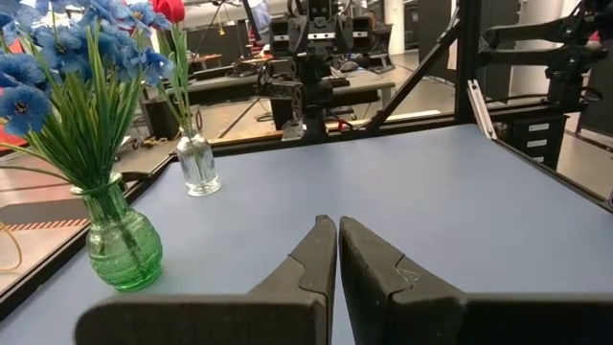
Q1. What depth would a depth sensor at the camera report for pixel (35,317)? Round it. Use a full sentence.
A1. The distance between the camera and pixel (35,317) comes out to 35 cm.

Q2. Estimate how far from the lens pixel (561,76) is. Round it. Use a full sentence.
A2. Pixel (561,76) has a depth from the camera of 71 cm.

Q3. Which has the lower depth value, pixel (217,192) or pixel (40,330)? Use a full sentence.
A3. Comparing pixel (217,192) with pixel (40,330), the nearer to the camera is pixel (40,330).

